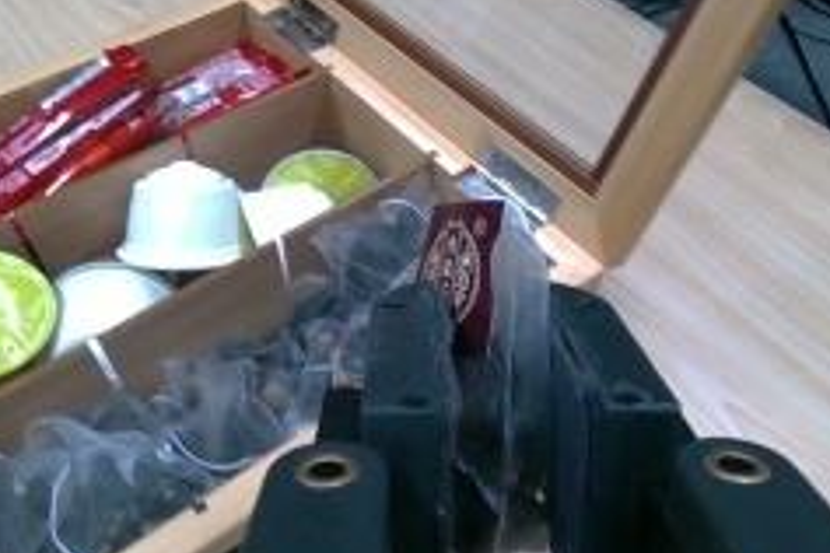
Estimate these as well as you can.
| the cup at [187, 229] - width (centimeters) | 4 |
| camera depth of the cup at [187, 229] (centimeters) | 27 |
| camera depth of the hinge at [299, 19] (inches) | 14 |
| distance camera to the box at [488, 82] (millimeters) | 290 |
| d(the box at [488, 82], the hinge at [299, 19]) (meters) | 0.11 |
